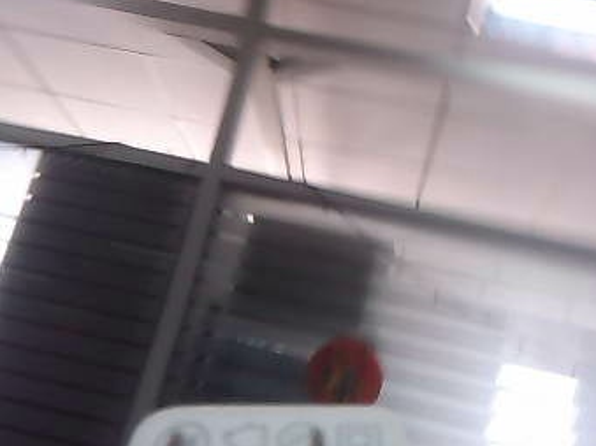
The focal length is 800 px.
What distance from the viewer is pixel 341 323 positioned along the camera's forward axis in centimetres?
196.5

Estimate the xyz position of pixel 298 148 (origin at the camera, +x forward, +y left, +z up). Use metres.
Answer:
(3.588, 0.000, 0.337)

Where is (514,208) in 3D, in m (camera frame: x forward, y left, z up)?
(3.607, -0.993, 0.068)

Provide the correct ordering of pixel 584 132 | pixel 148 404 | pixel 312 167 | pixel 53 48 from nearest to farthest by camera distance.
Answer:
1. pixel 148 404
2. pixel 584 132
3. pixel 53 48
4. pixel 312 167

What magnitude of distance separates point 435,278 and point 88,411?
34.69 inches

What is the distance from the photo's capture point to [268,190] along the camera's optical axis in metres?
2.08

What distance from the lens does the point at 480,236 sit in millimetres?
2012

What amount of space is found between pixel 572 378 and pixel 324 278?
0.64m

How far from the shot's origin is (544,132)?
285.7 centimetres

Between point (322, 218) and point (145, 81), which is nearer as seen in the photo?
point (322, 218)

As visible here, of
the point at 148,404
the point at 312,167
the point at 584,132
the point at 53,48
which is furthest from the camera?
the point at 312,167

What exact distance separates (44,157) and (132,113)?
151.2 cm

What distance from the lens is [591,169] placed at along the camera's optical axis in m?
3.04

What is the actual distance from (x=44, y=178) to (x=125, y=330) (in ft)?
1.57

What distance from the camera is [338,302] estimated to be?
1.99 metres

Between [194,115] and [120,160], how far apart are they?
1.36m

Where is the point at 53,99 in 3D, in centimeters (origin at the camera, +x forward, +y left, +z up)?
(366.3, 109.5, 55.9)

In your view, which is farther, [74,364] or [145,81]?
[145,81]

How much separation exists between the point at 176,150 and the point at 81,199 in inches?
71.79

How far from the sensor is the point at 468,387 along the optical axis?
1.87 metres

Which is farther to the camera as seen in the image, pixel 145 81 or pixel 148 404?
pixel 145 81

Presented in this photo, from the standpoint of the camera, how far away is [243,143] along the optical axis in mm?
2856

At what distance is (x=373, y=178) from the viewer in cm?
370.0
